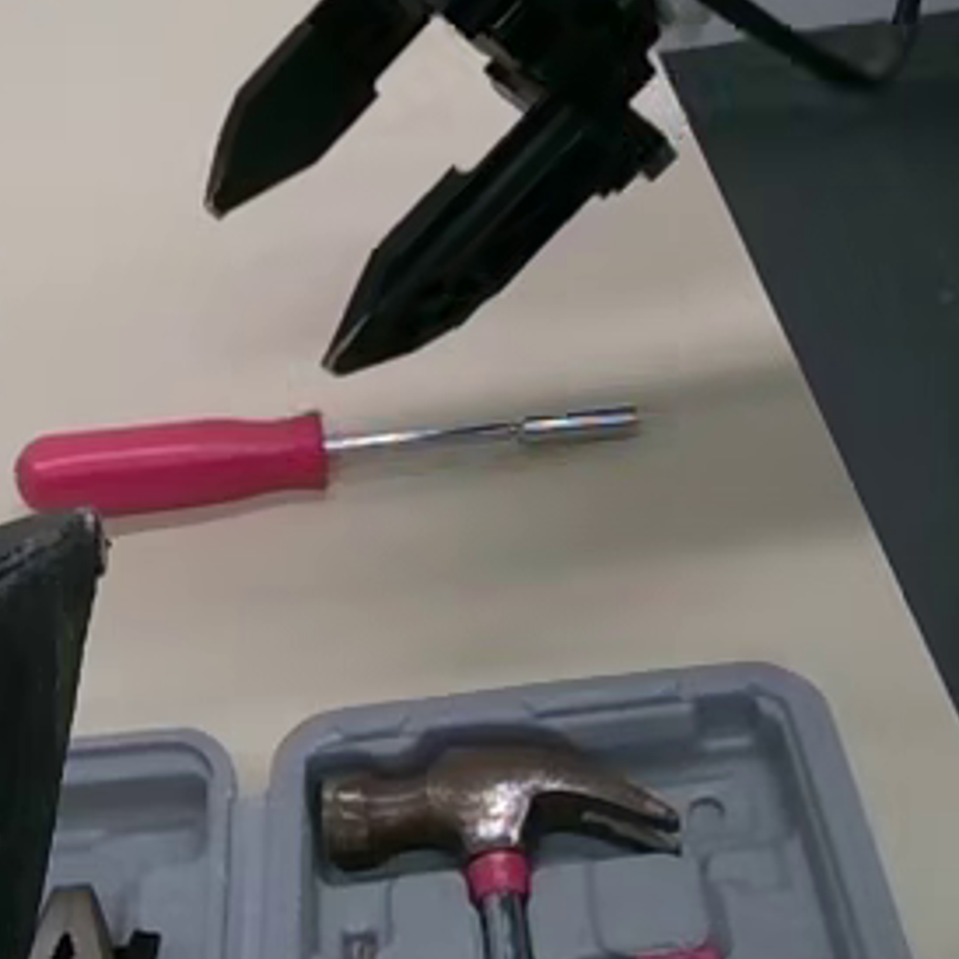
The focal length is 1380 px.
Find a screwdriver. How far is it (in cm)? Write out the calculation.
Location: (218, 460)
Opposite edges: (19, 481), (639, 421)
Apparent span = √((639 - 19)² + (481 - 421)²) = 623 px
Actual span ≈ 17.0 cm
Depth = focal length · actual span / apparent span = 1380 · 17.0 / 623 = 37.7 cm
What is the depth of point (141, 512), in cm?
37.9
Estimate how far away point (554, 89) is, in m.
0.296
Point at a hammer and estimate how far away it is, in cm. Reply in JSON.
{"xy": [474, 803], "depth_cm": 27.9}
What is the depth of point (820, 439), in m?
0.378
